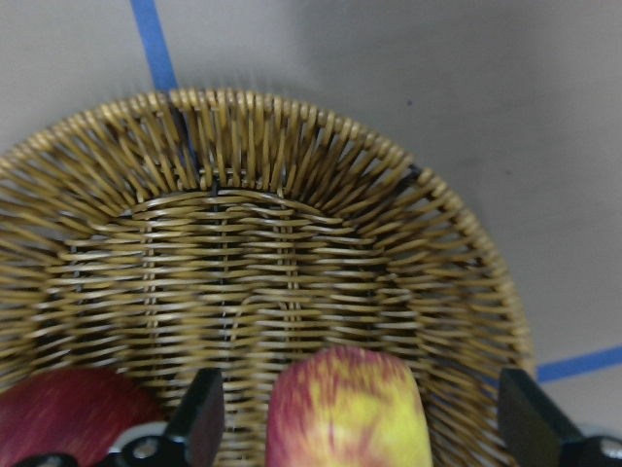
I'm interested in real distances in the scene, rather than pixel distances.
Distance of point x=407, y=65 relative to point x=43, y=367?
0.221 metres
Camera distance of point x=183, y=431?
0.106 metres
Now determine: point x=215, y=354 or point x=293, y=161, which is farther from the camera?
point x=215, y=354
